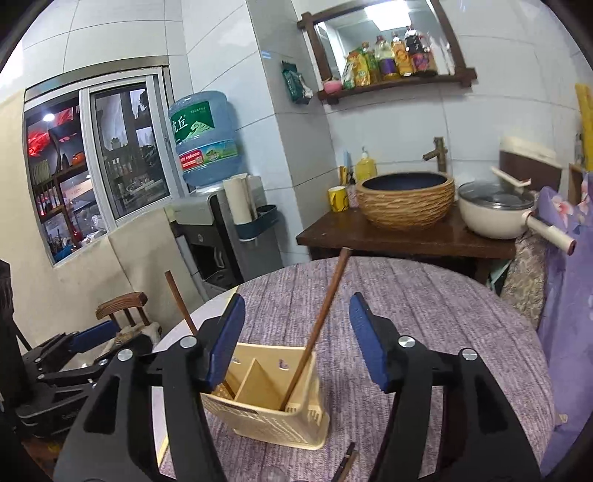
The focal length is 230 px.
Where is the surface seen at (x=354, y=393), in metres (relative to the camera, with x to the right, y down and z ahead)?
(0.082, 0.222, 0.268)

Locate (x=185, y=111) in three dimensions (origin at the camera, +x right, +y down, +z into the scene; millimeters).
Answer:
(-420, -481, 685)

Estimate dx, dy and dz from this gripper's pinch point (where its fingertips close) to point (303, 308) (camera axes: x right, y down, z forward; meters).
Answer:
(0.013, 0.112, 0.349)

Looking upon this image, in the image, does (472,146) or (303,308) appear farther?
(472,146)

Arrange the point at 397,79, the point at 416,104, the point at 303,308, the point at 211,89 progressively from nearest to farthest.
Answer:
the point at 303,308 → the point at 397,79 → the point at 416,104 → the point at 211,89

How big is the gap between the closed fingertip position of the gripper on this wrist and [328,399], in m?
0.243

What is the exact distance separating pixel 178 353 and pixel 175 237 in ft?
3.413

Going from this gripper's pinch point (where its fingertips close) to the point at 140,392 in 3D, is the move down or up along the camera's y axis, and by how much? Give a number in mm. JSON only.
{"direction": "down", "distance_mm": 21}

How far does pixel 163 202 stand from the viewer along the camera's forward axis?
0.939 meters

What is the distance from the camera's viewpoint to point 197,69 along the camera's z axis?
2.798 ft

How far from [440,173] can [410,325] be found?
0.681 meters

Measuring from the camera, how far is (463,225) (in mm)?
618

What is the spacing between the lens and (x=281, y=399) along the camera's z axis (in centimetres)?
23.4

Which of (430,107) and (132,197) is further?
(132,197)

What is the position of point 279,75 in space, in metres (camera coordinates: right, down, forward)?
(-0.073, -0.672, 0.756)

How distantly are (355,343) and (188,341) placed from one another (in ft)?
1.124

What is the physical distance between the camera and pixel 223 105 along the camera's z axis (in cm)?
77.4

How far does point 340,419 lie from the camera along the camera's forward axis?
0.234m

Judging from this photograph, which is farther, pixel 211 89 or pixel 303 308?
pixel 211 89

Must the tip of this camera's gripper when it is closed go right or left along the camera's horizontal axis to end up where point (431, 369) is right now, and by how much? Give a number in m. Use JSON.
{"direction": "right", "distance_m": 0.048}

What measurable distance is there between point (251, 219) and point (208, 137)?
360mm

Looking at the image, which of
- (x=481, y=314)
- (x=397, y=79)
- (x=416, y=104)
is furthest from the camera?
(x=416, y=104)

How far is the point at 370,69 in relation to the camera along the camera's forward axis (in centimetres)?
74.6

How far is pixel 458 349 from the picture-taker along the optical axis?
0.880 feet

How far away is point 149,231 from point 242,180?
50.9cm

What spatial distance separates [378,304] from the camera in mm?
434

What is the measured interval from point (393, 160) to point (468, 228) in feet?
1.680
